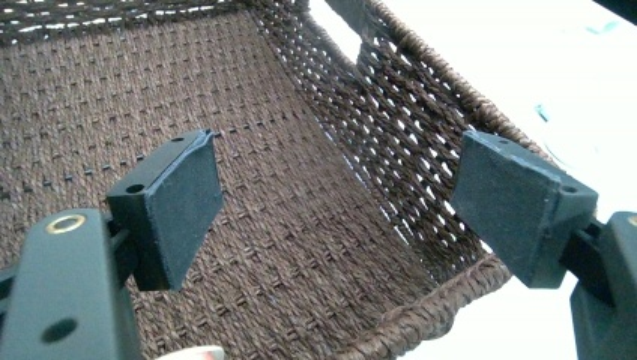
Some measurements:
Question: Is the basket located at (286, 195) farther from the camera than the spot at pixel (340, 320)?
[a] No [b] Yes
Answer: [b]

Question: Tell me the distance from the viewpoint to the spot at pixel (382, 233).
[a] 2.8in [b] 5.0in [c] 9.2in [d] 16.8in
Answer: [c]

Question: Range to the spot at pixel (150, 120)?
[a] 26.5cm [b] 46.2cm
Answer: [a]

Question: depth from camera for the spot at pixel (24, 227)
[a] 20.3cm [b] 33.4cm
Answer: [a]

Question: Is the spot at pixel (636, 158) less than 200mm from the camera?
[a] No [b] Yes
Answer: [a]

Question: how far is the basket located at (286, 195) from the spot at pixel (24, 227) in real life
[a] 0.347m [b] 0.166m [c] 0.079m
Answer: [b]

